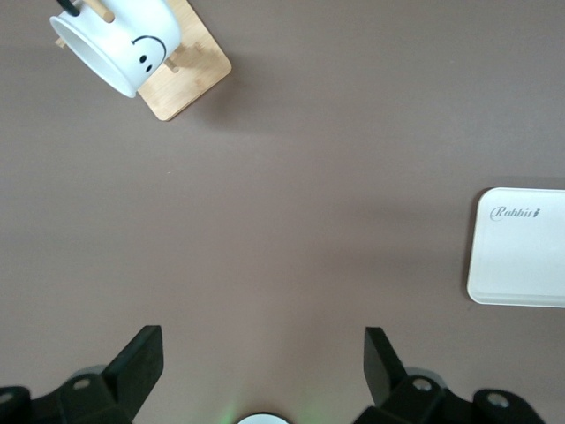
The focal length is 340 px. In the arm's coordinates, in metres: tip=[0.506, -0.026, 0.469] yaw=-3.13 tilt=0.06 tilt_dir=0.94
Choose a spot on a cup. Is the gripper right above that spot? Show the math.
Cup: pixel (126, 49)
Spot straight below the gripper: (289, 214)
Gap right in the image ≈ -0.145 m
Gap up in the image ≈ 0.200 m
Image right, in the arm's axes = (cos(yaw), sin(yaw)) = (cos(-3.13), sin(-3.13)) = (-1.000, -0.012)
Image up, in the arm's axes = (-sin(yaw), cos(yaw)) = (0.012, -1.000)
Move = gap right × image right + gap up × image up = -0.145 × (-1.000, -0.012) + 0.200 × (0.012, -1.000) = (0.147, -0.198) m
Target = tip + move = (0.506, -0.026) + (0.147, -0.198) = (0.653, -0.224) m
Length of the move = √(0.147² + (-0.198)²) = 0.247 m
Lined up (within 0.02 m)? 0.247 ≥ 0.02, so no
